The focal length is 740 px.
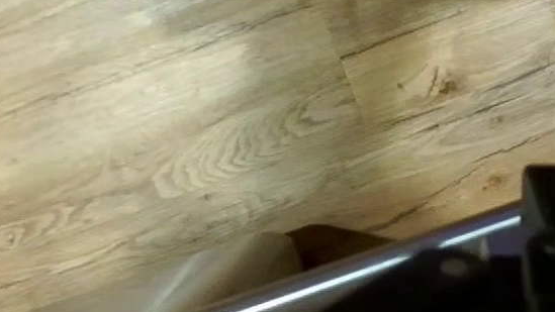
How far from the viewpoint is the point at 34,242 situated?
113.3 cm

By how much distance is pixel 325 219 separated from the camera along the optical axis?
1.020m

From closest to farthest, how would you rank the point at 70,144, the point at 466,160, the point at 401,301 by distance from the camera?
the point at 401,301 → the point at 466,160 → the point at 70,144

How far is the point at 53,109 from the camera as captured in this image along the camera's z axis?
109.8 centimetres

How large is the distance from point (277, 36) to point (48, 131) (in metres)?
0.351

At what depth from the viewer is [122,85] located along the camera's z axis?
106.7cm

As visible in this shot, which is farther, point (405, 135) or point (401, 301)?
point (405, 135)

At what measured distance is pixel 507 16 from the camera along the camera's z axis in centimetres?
91.8

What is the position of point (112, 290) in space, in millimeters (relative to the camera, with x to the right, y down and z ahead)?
(-213, 178, 1054)

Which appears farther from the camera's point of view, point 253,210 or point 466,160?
point 253,210

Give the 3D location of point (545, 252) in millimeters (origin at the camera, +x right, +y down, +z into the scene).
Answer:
(45, 17, 120)

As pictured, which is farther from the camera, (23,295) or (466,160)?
(23,295)

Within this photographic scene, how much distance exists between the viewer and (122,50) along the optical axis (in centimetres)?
105.9

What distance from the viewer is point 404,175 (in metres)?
0.982

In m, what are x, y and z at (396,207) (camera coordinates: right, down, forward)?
(0.160, 0.070, 0.992)

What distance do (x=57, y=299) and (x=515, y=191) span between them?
664 millimetres

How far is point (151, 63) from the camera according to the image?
1.051m

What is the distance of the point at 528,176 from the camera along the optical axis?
6.11 inches

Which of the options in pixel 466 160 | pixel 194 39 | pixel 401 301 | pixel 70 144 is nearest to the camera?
pixel 401 301

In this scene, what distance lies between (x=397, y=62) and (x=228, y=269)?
35.1 cm

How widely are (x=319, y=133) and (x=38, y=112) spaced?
1.290 feet

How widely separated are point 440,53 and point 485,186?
18.8 cm

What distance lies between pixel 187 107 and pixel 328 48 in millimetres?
210
